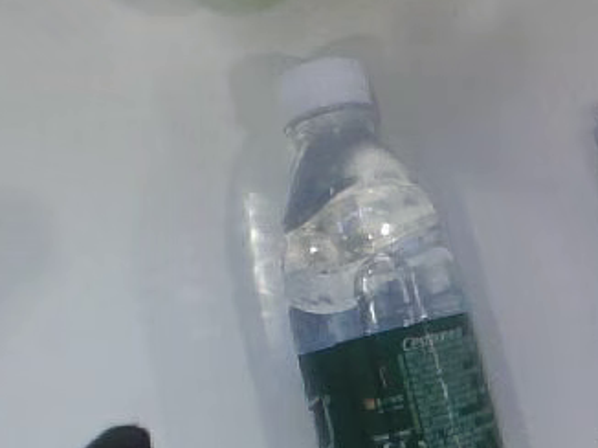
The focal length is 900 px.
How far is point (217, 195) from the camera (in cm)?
33.4
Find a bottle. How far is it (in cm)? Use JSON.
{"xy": [393, 373], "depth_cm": 27.5}
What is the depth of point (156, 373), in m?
0.322
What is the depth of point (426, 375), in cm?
27.6
